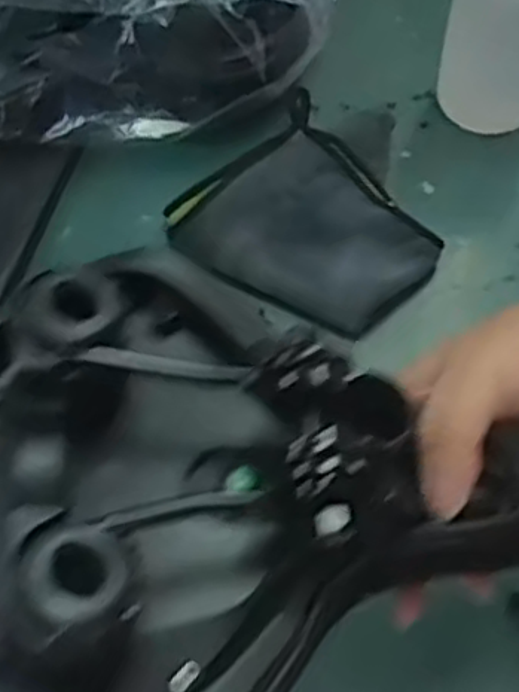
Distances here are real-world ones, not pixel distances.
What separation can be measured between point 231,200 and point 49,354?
0.317 meters

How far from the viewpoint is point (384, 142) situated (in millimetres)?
627

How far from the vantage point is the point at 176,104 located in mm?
627

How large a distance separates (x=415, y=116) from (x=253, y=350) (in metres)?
0.403

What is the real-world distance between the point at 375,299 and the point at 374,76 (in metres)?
0.206

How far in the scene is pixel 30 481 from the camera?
28.8cm

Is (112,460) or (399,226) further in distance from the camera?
(399,226)

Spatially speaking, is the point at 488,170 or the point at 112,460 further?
the point at 488,170

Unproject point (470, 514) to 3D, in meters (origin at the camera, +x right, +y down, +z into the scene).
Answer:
(0.079, 0.063, 0.344)

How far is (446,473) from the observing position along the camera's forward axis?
0.340m

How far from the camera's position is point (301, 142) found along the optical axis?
612 millimetres

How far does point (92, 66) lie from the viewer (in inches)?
23.99

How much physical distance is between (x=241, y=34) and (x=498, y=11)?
0.549ft

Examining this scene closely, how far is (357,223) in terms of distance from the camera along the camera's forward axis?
0.600 metres

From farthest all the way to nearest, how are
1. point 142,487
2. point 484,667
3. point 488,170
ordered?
point 488,170, point 484,667, point 142,487

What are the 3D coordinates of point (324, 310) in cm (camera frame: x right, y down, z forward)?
(4.3, -2.4, 59.6)

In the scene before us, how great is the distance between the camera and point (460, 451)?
34.3cm

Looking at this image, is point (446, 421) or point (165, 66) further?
point (165, 66)

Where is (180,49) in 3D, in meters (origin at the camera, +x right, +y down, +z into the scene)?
(-0.053, -0.199, 0.604)

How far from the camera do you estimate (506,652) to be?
507 millimetres

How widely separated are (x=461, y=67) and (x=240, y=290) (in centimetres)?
22.2

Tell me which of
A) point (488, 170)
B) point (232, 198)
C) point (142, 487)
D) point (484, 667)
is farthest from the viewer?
point (488, 170)

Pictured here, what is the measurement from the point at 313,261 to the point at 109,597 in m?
0.369
